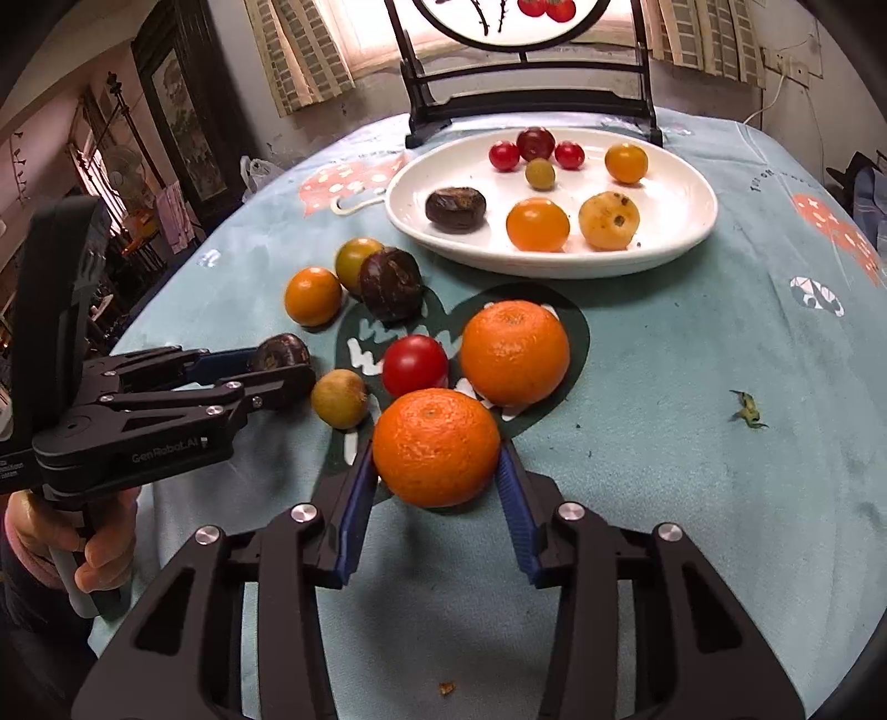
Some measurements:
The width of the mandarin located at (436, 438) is 4.3 centimetres.
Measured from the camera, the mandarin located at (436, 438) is 10.5 centimetres away.
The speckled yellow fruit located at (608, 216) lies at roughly 16.2 centimetres from the camera.
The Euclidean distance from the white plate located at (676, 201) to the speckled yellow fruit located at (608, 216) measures 10.6 centimetres.
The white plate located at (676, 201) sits 19.7 centimetres from the camera.
